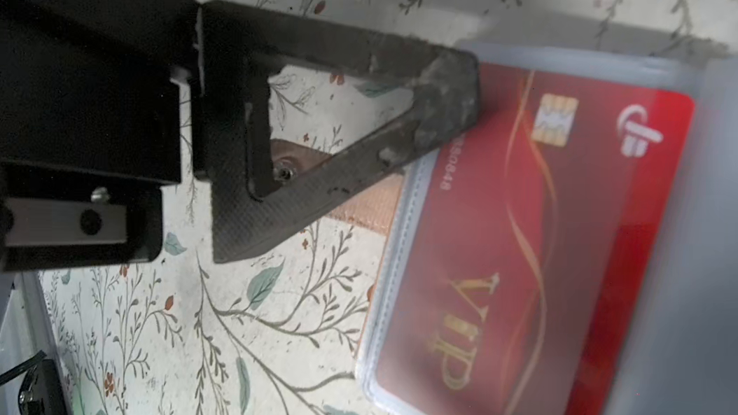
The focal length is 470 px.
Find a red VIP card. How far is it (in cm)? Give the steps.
Position in the image: (552, 185)
Endpoints: (416, 231), (636, 297)
Size in the image = sqrt((636 - 416)^2 + (297 - 231)^2) = 230 px
True size: about 5.5 cm
Distance from the camera = focal length * true size / size in the image = 470 * 5.5 / 230 = 11.2 cm
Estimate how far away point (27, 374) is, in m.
0.429
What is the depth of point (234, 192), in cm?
12.3
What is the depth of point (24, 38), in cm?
9.2
